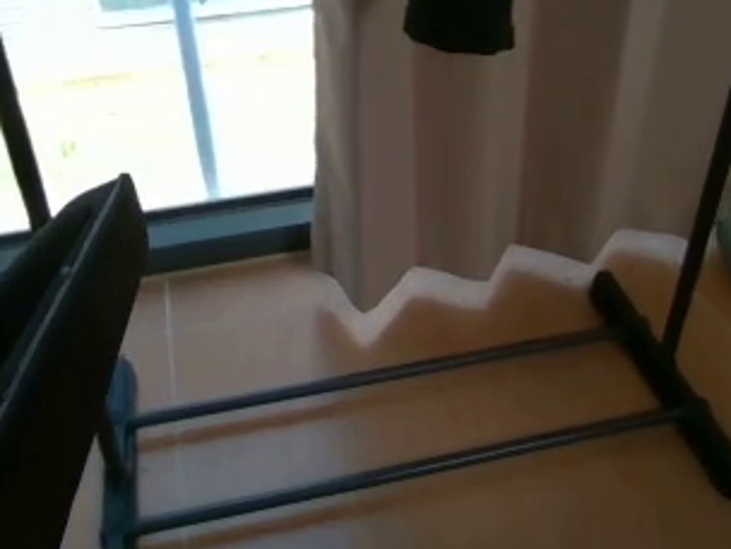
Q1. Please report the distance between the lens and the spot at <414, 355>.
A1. 119.8 cm.

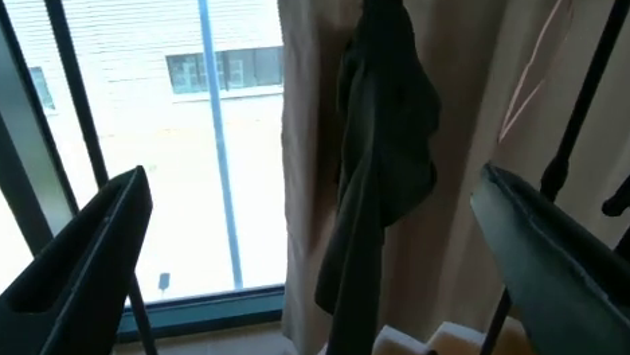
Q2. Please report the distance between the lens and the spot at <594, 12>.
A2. 91.1 cm.

